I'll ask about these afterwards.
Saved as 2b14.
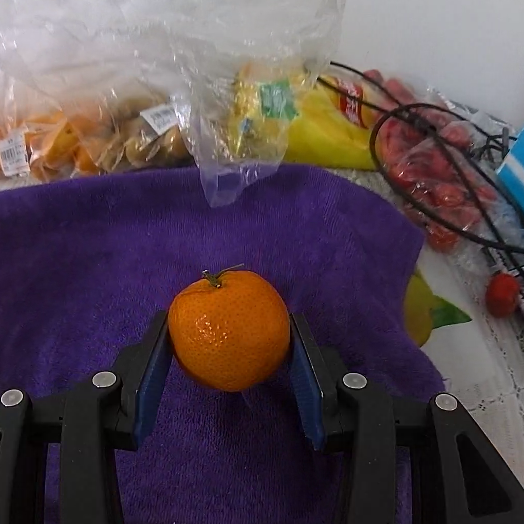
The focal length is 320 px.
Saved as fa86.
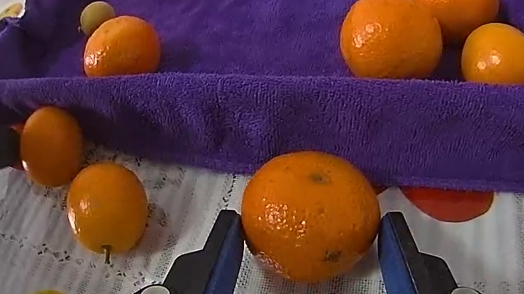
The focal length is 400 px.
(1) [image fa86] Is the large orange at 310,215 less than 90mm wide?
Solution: yes
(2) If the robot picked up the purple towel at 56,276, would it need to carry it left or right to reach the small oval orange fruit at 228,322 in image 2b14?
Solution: right
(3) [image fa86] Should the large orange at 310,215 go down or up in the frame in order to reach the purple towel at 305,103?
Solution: up
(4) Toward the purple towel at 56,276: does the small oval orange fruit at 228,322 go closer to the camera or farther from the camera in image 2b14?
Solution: farther
